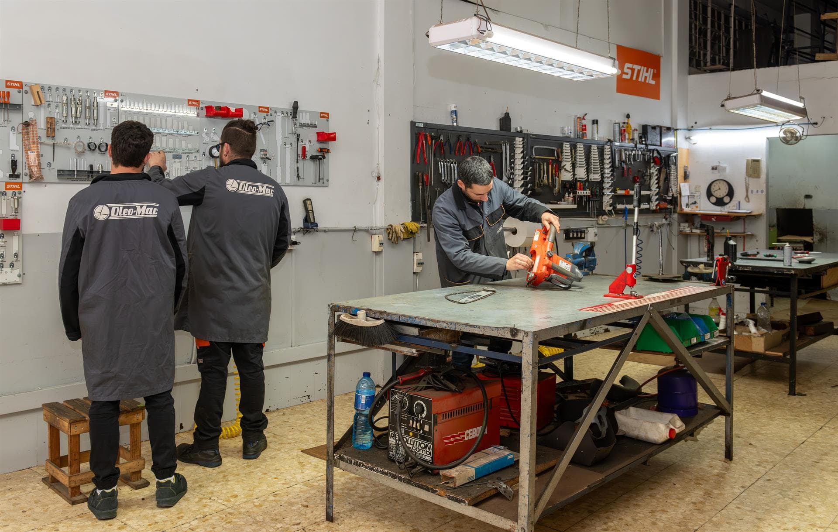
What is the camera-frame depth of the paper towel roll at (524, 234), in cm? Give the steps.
Opposite edges: (503, 227), (541, 227)
Actual size parallel to the image plane ≈ 27.0 cm
Size in pixels = 541 − 503 = 38 px
Focal length ≈ 680 px
Depth = focal length × actual size / size in pixels = 680 × 27.0 / 38 = 483.2 cm
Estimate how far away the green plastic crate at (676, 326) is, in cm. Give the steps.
Opposite edges: (635, 348), (700, 330)
Actual size parallel to the image plane ≈ 31.1 cm
Size in pixels = √((700 − 635)² + (348 − 330)²) = 67 px
Depth = focal length × actual size / size in pixels = 680 × 31.1 / 67 = 315.6 cm
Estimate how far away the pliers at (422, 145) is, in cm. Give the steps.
Opposite edges: (425, 132), (422, 163)
Actual size parallel to the image plane ≈ 22.1 cm
Size in pixels = √((425 − 422)² + (163 − 132)²) = 31 px
Depth = focal length × actual size / size in pixels = 680 × 22.1 / 31 = 484.8 cm
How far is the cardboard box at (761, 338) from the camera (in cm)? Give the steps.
Opposite edges: (734, 332), (787, 335)
Actual size parallel to the image plane ≈ 36.1 cm
Size in pixels = √((787 − 734)² + (335 − 332)²) = 53 px
Depth = focal length × actual size / size in pixels = 680 × 36.1 / 53 = 463.2 cm
